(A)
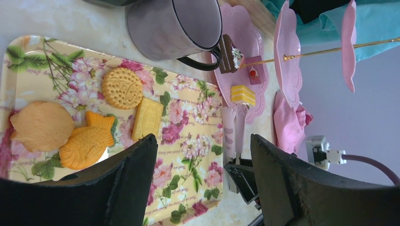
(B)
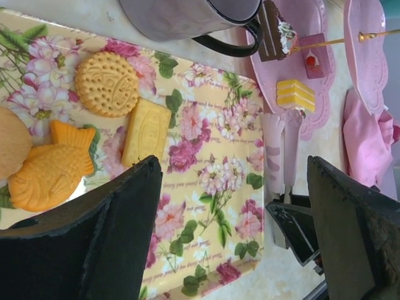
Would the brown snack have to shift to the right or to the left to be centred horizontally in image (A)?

right

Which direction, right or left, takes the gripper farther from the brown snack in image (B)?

right

